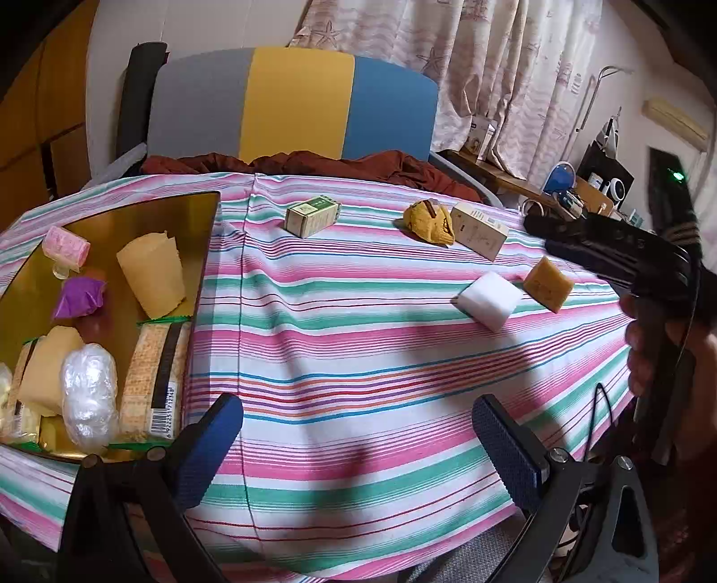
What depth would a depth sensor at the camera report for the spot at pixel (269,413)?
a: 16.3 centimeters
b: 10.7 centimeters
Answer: a
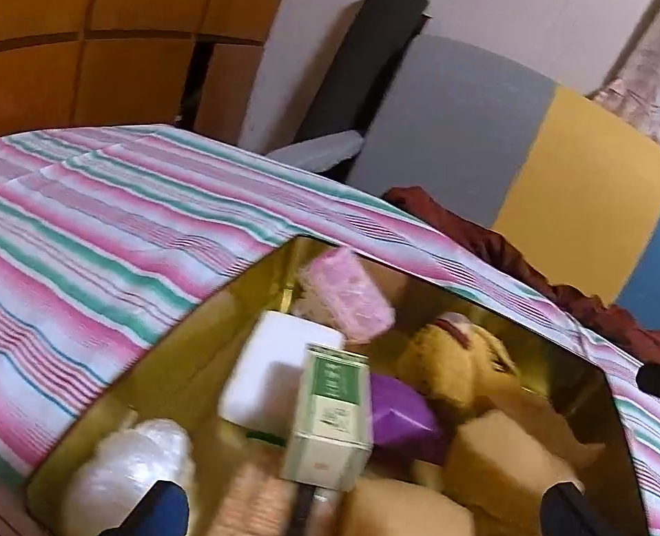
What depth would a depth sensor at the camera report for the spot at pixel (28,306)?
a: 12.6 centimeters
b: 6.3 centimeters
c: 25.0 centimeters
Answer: c
